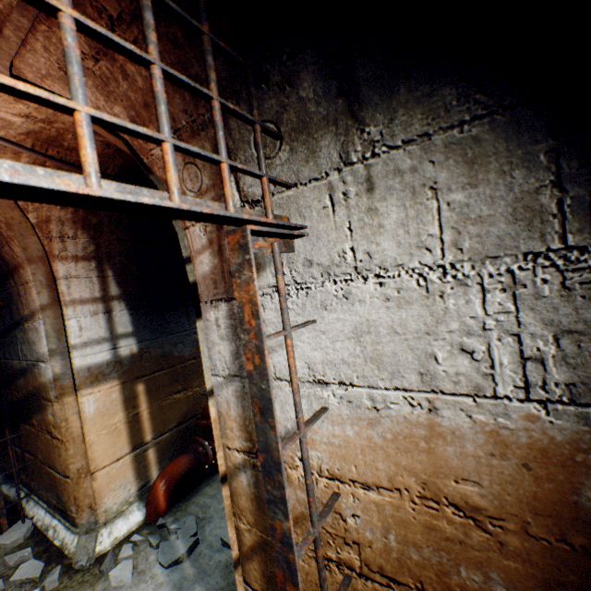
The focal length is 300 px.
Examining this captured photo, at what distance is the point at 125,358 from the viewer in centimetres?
278

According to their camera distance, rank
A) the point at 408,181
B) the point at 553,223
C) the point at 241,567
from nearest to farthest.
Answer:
1. the point at 553,223
2. the point at 408,181
3. the point at 241,567

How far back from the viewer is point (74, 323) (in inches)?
97.5

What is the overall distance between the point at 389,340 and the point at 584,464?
0.49 m

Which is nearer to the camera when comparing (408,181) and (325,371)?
(408,181)

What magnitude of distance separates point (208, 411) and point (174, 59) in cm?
320

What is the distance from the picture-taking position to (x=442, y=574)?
0.86m

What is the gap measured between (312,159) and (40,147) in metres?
2.01

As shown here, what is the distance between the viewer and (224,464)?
137cm

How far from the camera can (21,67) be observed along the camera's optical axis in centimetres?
115

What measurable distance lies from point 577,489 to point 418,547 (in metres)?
0.47

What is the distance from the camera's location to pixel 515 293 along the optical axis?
70 centimetres

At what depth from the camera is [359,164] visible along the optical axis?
2.78 feet

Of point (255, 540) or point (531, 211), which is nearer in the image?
point (531, 211)

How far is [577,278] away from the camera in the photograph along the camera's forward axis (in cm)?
64

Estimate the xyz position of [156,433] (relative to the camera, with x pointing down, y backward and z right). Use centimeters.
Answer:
(138, -296, -139)

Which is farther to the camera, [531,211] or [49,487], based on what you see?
[49,487]

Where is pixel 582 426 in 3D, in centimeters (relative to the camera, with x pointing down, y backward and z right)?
(29, -66, 64)

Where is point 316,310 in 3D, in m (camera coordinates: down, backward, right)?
(0.05, -1.00, 0.07)

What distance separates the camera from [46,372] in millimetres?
2475

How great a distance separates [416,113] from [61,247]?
275 centimetres

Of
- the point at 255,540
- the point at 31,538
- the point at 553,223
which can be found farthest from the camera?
the point at 31,538

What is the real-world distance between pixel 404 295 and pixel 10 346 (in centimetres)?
383
